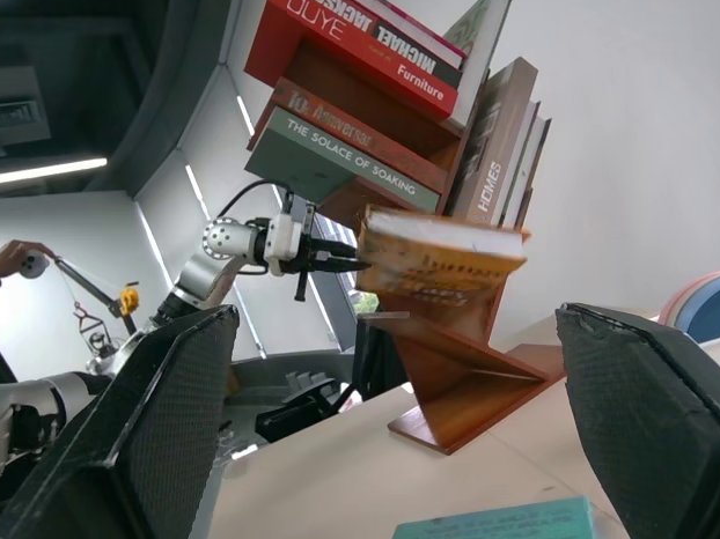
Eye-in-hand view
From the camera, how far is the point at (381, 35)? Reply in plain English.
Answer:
It's about 49.3 centimetres away.
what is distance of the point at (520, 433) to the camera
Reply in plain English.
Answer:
That's 49.2 centimetres.
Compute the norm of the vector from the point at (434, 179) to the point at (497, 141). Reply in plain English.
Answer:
Around 9.9 centimetres, point to point.
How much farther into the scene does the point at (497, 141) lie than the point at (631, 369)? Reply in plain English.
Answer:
It's 48.6 centimetres deeper.
